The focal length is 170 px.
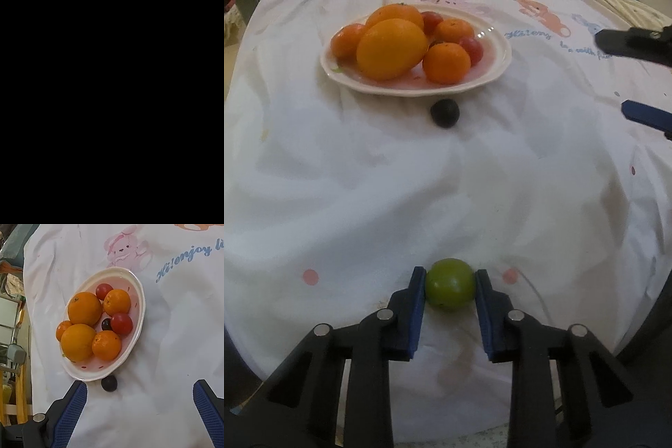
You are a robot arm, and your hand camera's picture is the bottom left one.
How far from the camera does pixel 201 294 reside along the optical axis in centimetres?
17.8

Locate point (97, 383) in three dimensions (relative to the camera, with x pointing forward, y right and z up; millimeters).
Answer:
(265, -24, -74)

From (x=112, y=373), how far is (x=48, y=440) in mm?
188

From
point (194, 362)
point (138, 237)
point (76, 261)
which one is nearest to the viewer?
point (194, 362)

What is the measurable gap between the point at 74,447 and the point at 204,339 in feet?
0.862

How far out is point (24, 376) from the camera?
53.99 inches

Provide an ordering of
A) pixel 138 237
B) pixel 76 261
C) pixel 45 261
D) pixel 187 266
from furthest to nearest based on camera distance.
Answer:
pixel 45 261 → pixel 76 261 → pixel 138 237 → pixel 187 266

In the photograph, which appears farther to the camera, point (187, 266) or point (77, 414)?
point (187, 266)

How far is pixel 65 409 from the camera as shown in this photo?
0.285ft

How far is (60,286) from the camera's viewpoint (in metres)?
0.413

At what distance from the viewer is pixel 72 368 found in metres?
0.290

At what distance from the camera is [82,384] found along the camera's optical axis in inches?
4.44

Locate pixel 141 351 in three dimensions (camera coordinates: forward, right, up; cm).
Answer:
(22.8, 3.9, -2.1)

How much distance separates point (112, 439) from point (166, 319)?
0.602ft

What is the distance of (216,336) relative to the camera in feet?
0.517

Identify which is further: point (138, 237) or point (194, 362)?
point (138, 237)

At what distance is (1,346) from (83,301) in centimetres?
232.8

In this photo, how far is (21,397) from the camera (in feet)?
4.310

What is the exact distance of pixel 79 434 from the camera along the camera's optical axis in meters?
0.252

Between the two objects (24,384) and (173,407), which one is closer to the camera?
(173,407)

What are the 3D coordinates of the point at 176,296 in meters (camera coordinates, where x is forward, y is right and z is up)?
(0.205, 0.081, 0.051)

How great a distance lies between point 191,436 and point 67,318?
297 mm

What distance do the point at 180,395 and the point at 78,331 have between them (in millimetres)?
170
